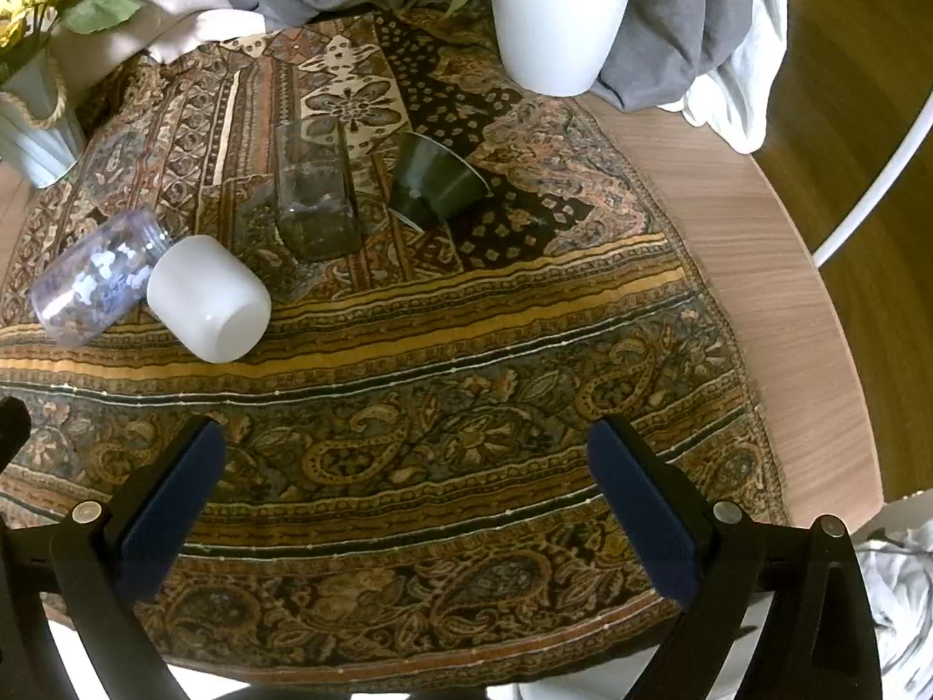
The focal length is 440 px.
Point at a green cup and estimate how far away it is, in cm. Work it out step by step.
Location: (436, 185)
Endpoints: (410, 225), (453, 152)
Span in the image = √((453 - 410)² + (225 - 152)²) = 85 px
Real span ≈ 5.9 cm
Depth = focal length × real span / span in the image = 440 × 5.9 / 85 = 30.5 cm
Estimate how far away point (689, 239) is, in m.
0.31
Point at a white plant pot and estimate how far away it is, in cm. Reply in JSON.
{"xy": [556, 21], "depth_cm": 32.6}
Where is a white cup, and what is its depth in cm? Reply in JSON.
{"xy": [206, 295], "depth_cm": 24.4}
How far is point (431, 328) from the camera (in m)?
0.29
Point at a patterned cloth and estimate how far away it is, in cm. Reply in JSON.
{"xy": [405, 525], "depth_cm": 22.5}
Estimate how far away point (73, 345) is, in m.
0.27
